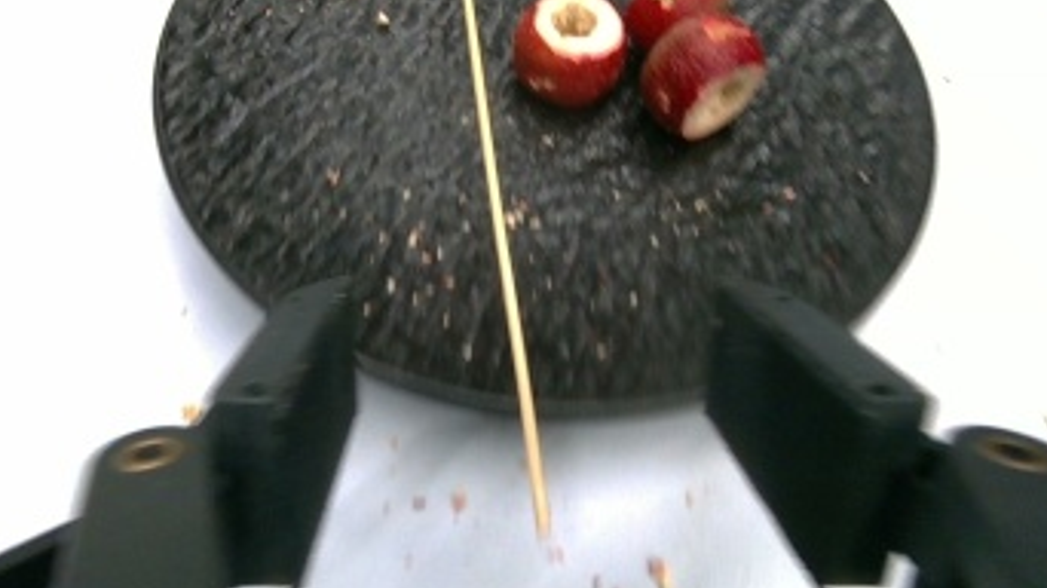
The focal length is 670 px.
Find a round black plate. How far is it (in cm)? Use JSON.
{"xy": [316, 105], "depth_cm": 18.0}
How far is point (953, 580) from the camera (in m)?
0.061
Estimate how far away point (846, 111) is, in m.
0.182
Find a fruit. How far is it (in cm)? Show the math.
Location: (567, 41)
Opposite edges: (515, 47), (626, 47)
Size in pixels = 626 - 515 = 111 px
Physical size ≈ 2.9 cm
Distance = focal length × physical size / size in pixels = 670 × 2.9 / 111 = 17.5 cm
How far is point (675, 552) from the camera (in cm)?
14.5
